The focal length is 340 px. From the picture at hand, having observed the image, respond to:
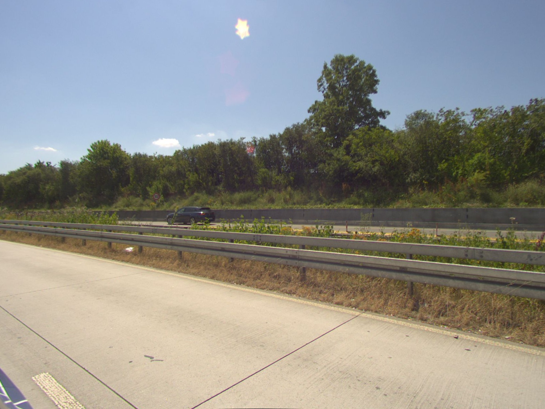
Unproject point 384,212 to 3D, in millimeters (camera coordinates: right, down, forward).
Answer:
(6848, 469, 21099)

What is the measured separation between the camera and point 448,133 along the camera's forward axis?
72.0 feet

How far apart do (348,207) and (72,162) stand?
43.8 meters

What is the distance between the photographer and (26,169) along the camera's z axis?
57517 mm

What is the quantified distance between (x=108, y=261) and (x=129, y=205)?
3202cm

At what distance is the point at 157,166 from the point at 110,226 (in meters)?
27.0

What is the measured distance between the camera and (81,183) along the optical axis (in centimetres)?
4796

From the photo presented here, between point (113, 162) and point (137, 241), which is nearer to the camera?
point (137, 241)

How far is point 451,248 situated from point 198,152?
32.0 metres

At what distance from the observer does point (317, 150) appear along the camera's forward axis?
2659cm

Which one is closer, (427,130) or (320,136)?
(427,130)

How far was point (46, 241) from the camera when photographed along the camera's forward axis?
13.9 meters

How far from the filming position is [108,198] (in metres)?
42.3

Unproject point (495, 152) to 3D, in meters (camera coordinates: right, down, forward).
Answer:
(15.78, -3.59, 24.54)

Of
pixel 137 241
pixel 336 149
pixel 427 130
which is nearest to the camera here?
pixel 137 241

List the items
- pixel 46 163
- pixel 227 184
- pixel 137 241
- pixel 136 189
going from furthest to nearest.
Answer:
pixel 46 163, pixel 136 189, pixel 227 184, pixel 137 241

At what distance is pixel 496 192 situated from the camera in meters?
19.0

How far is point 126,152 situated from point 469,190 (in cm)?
4390

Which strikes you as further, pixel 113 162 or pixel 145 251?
pixel 113 162

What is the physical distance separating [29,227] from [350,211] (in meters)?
18.4

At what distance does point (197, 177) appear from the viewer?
35.1 meters

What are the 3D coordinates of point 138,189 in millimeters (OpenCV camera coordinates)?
(-16096, -1744, 40406)

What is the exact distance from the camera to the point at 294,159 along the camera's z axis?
30.6 metres
